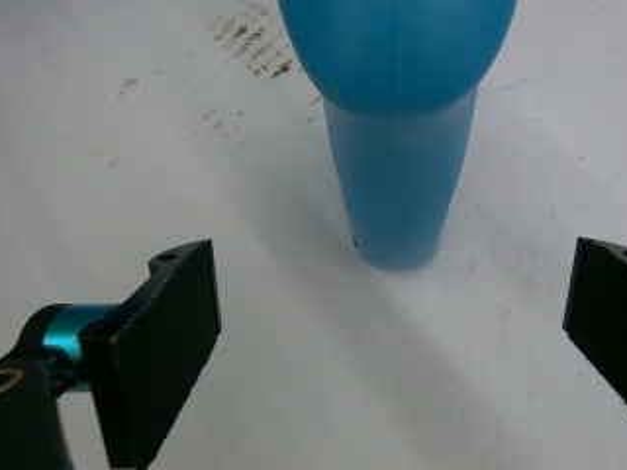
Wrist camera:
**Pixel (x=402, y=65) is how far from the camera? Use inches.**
3 inches.

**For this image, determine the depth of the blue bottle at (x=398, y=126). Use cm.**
9 centimetres.

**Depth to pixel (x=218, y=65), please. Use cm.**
28 centimetres.

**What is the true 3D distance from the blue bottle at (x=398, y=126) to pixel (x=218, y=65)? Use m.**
0.22 metres.

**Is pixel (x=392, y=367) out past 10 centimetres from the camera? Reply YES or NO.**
YES.

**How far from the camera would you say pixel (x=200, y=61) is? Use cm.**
29 centimetres.

